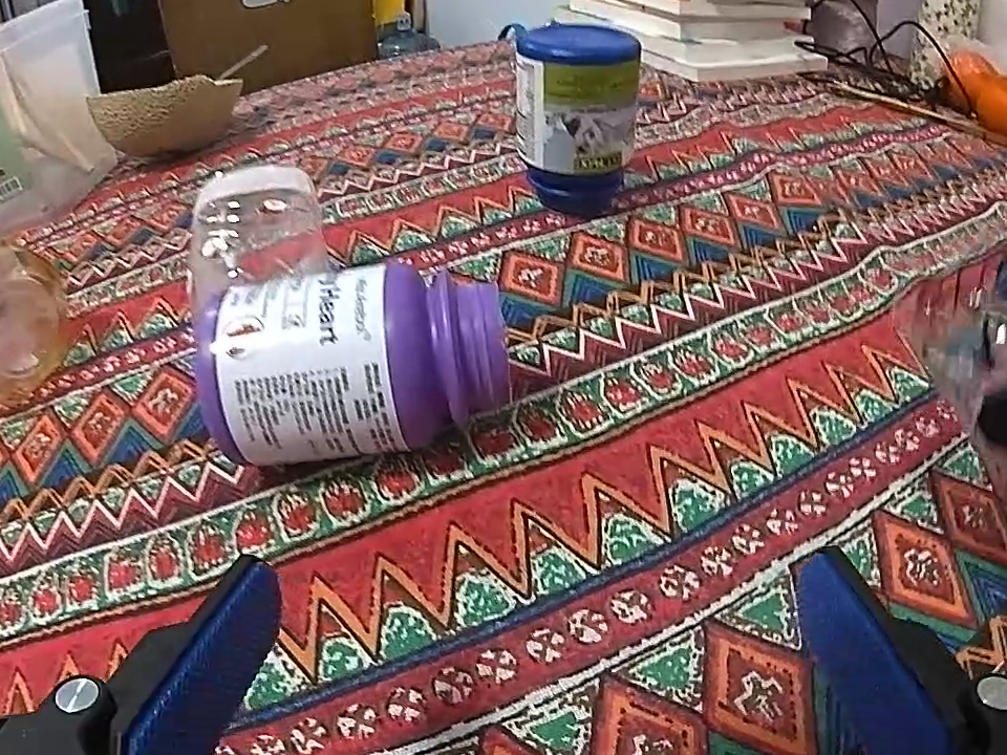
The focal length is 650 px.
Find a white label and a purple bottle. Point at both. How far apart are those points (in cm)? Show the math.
White label: pixel (300, 347), depth ≈ 18.1 cm
Purple bottle: pixel (376, 357), depth ≈ 18.3 cm
Difference across the image ≈ 2.3 cm
Depth difference = 18.3 - 18.1 = 0.2 cm
Distance = √(difference across the image² + depth difference²) = √(2.3² + 0.2²) = 2.3 cm
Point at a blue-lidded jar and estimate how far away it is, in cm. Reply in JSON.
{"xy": [580, 72], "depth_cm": 27.8}
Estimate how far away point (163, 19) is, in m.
0.852
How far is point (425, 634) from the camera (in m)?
0.172
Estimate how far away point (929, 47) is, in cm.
54.0
